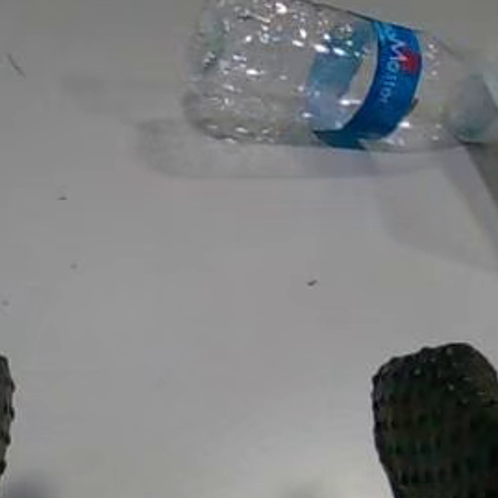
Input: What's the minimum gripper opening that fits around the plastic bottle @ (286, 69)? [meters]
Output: 0.053 meters
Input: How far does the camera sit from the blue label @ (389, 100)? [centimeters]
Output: 30.8 centimeters
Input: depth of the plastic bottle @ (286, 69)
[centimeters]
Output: 30.1 centimeters
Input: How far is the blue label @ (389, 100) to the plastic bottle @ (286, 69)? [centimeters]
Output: 4.6 centimeters
